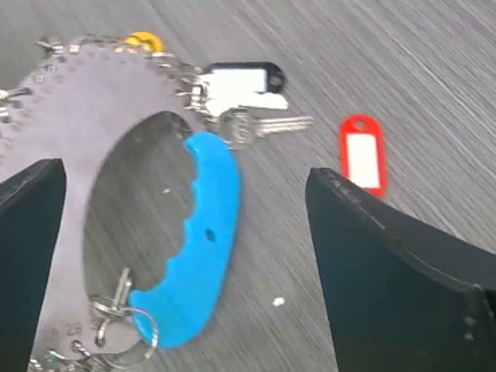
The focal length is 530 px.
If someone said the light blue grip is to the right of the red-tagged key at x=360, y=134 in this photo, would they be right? no
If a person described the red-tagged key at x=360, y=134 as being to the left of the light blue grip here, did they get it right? no
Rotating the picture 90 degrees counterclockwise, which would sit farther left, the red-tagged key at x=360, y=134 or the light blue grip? the red-tagged key
